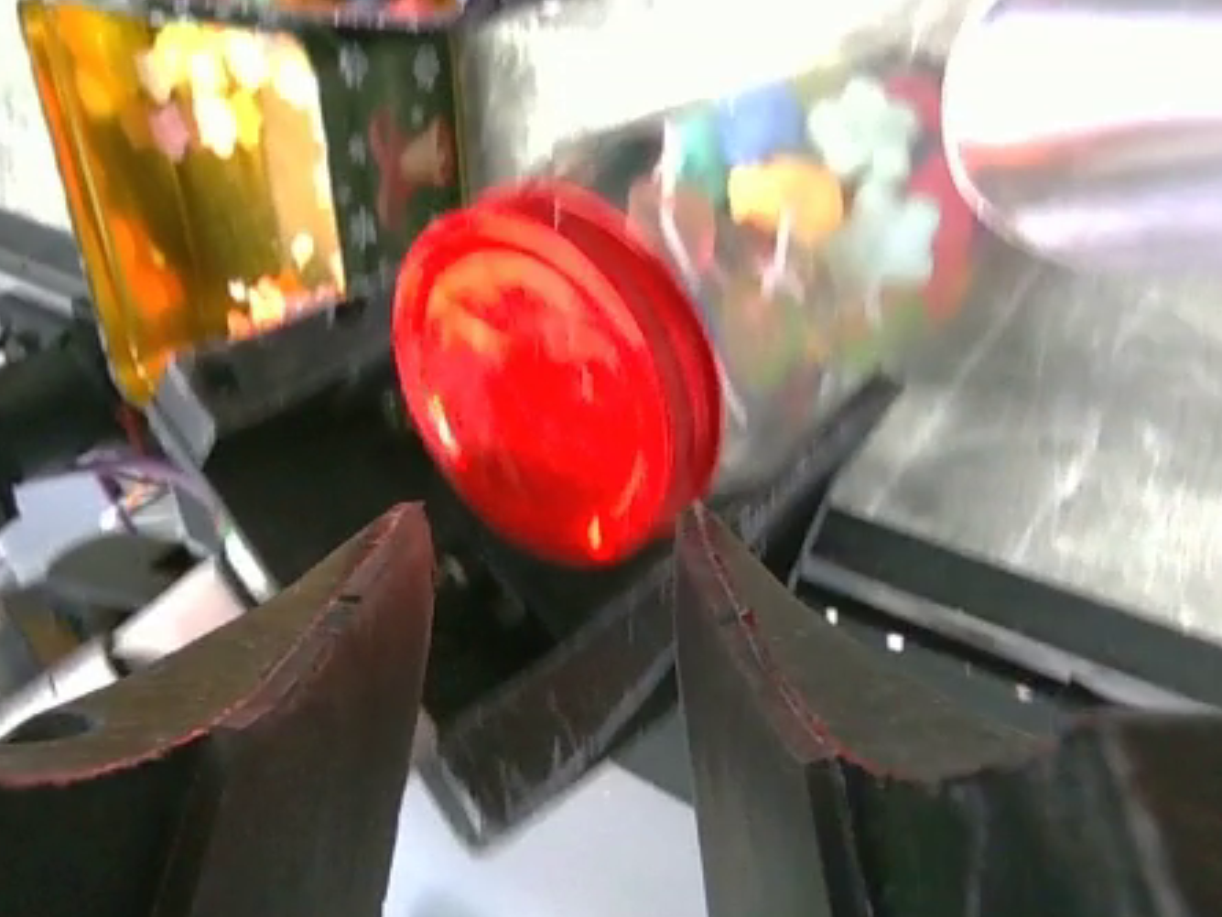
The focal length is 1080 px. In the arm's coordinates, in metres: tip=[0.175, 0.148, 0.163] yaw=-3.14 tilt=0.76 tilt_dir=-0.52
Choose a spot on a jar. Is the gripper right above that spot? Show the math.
Jar: pixel (630, 330)
Where the gripper would land: (670, 448)
Gap right in the picture: about -0.007 m
Gap up in the picture: about 0.019 m
Picture right, in the arm's axes = (cos(yaw), sin(yaw)) = (cos(-3.14), sin(-3.14)) = (-1.000, -0.002)
Picture up, in the arm's axes = (-sin(yaw), cos(yaw)) = (0.002, -1.000)
Move = gap right * picture right + gap up * picture up = -0.007 * (-1.000, -0.002) + 0.019 * (0.002, -1.000) = (0.007, -0.019) m
Target = tip + move = (0.175, 0.148) + (0.007, -0.019) = (0.182, 0.129) m
Length of the move = sqrt(0.007^2 + (-0.019)^2) = 0.02025 m
Lined up (within 0.02 m)? 0.02025 >= 0.02, so no
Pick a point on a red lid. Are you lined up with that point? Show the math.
Red lid: pixel (556, 366)
Where the gripper would land: (670, 448)
Gap right in the picture: about -0.022 m
Gap up in the picture: about 0.008 m
Picture right, in the arm's axes = (cos(yaw), sin(yaw)) = (cos(-3.14), sin(-3.14)) = (-1.000, -0.002)
Picture up, in the arm's axes = (-sin(yaw), cos(yaw)) = (0.002, -1.000)
Move = gap right * picture right + gap up * picture up = -0.022 * (-1.000, -0.002) + 0.008 * (0.002, -1.000) = (0.022, -0.008) m
Target = tip + move = (0.175, 0.148) + (0.022, -0.008) = (0.197, 0.140) m
Length of the move = sqrt(0.022^2 + (-0.008)^2) = 0.023 m
Lined up (within 0.02 m)? 0.023 >= 0.02, so no
